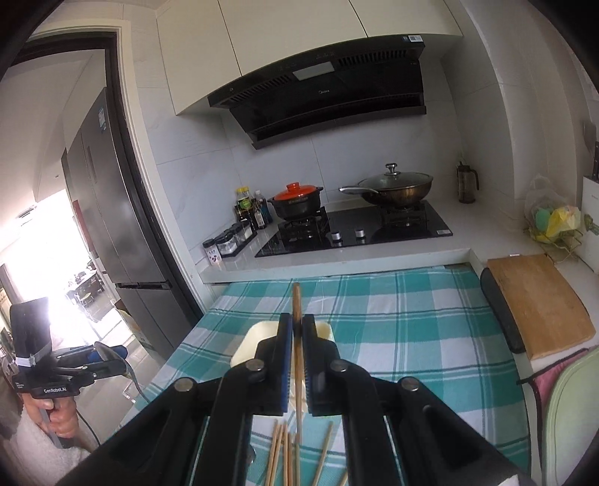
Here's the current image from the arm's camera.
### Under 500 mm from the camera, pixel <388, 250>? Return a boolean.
False

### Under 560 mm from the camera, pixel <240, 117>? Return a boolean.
False

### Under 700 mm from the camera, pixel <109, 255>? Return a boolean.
False

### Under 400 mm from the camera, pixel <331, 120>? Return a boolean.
False

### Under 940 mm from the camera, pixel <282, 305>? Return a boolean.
True

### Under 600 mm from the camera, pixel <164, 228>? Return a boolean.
False

